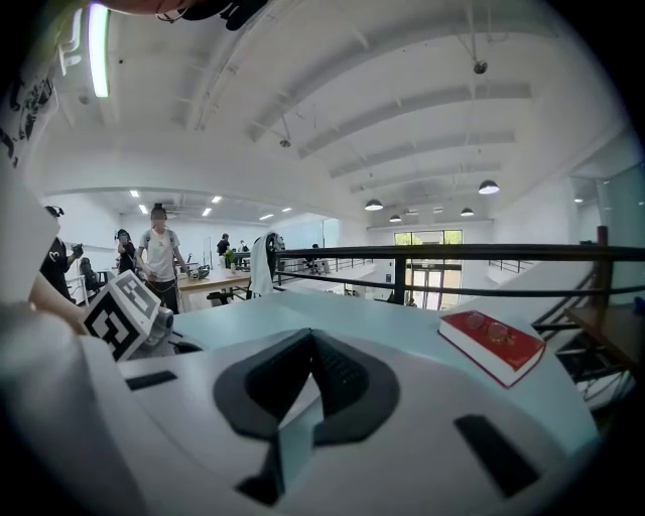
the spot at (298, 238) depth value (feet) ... 18.9
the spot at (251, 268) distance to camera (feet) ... 3.9
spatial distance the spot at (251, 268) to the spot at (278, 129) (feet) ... 10.6
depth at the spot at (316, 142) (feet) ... 10.8
